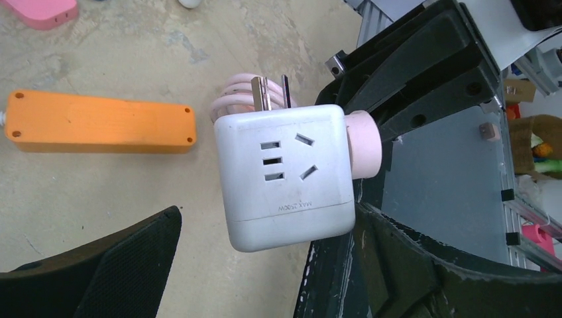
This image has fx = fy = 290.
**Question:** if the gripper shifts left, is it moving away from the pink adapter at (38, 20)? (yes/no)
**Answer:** No

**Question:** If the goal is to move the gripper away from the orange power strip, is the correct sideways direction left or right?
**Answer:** right

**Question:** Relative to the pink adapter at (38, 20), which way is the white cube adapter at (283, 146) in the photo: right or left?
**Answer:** right

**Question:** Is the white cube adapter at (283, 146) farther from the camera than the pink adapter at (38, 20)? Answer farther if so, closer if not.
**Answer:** closer

